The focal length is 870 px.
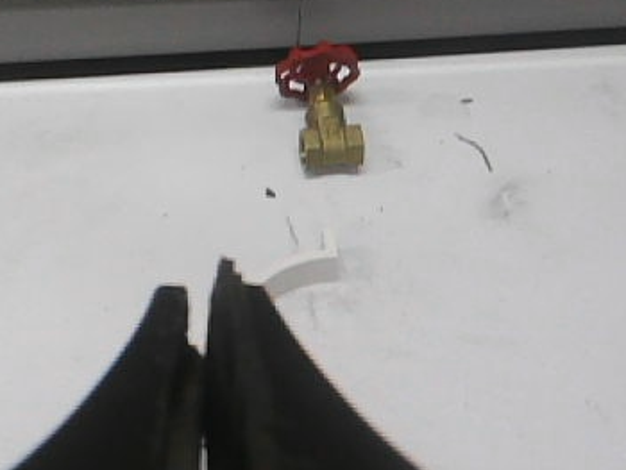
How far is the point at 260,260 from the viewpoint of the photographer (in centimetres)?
45.8

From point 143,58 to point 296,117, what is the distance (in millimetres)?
110

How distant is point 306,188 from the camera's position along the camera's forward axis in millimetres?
494

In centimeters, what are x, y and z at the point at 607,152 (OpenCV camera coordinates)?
(16.8, -4.8, 52.7)

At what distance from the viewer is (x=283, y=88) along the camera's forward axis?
1.726 ft

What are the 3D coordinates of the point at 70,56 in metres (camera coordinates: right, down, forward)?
(-0.154, -0.114, 0.541)

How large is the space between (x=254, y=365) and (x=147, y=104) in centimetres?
45.3

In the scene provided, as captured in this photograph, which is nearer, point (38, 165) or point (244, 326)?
point (244, 326)

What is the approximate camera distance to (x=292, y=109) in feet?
1.756

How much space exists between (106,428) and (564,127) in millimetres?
491

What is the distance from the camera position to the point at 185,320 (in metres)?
0.119

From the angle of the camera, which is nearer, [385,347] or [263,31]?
[385,347]

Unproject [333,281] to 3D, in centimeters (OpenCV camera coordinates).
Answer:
(1.0, 2.3, 45.3)

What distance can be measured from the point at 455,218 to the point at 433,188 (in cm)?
2.4

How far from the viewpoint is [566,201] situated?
0.500m

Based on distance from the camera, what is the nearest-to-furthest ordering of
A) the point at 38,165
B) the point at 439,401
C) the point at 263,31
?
the point at 439,401 → the point at 38,165 → the point at 263,31

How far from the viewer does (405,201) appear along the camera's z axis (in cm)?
49.1

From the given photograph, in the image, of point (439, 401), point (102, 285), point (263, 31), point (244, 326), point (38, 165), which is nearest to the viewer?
point (244, 326)

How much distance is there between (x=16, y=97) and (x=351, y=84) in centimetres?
21.1

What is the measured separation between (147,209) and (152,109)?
8.2 centimetres

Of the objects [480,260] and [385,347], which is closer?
[385,347]

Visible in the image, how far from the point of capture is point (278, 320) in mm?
112

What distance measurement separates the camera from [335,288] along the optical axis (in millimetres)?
449
